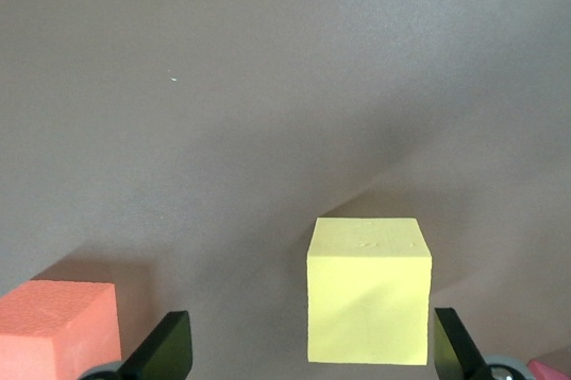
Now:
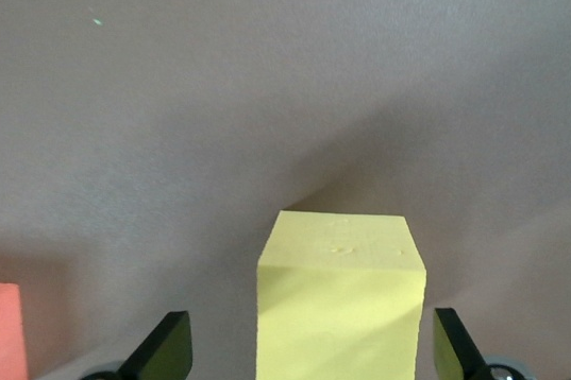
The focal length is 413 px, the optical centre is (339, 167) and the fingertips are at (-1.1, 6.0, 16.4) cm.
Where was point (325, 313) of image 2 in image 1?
[357, 291]
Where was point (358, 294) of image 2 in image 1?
[382, 276]
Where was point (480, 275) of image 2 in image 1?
[479, 263]
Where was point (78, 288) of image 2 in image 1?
[159, 285]
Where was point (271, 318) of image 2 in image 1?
[318, 297]
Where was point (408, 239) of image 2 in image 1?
[418, 235]
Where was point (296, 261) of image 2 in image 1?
[334, 253]
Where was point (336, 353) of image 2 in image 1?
[367, 323]
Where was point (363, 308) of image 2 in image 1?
[385, 286]
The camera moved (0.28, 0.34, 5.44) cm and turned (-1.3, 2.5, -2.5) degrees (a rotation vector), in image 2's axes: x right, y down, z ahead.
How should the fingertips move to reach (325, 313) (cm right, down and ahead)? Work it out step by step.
Match in image 1: (357, 291)
Lens distortion: small
With the camera's turn undone = (357, 291) rotated by (1.3, -2.5, 2.5) degrees = (334, 281)
Shift in y = 281 - 313 = -32 px
Pixels from centre = 281 - 167 = 114 px
Depth = (focal length * move down - pixels from centre * move ahead) / shift = (413 * 0.34 - 114 * 5.44) / (-32) = (140.42 - 620.16) / (-32) = -479.74 / (-32) = 15.0 cm
Right of the camera = (x - centre x) * depth / focal length = (325 - 339) * 15.0 / 413 = -0.5 cm
Down from the camera = (y - centre y) * depth / focal length = (313 - 167) * 15.0 / 413 = 5.3 cm
Offset = (right, down, depth) - fingertips = (-0.5, 5.3, 15.0) - (-1.1, 6.0, 16.4) = (0.6, -0.7, -1.4) cm
Between the fingers? yes
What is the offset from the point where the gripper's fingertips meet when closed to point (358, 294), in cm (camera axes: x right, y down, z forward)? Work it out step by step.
Match in image 1: (382, 276)
Lens distortion: small
With the camera's turn undone = (382, 276) rotated by (1.3, -2.5, 2.5) degrees = (359, 267)
Shift in y = 267 - 294 = -27 px
Pixels from centre = 267 - 167 = 100 px
Depth = (focal length * move down - pixels from centre * move ahead) / shift = (413 * 0.34 - 100 * 5.44) / (-27) = (140.42 - 544) / (-27) = -403.58 / (-27) = 14.9 cm
Right of the camera = (x - centre x) * depth / focal length = (358 - 339) * 14.9 / 413 = 0.7 cm
Down from the camera = (y - centre y) * depth / focal length = (294 - 167) * 14.9 / 413 = 4.6 cm
Offset = (right, down, depth) - fingertips = (0.7, 4.6, 14.9) - (-1.1, 6.0, 16.4) = (1.8, -1.4, -1.5) cm
Between the fingers? maybe
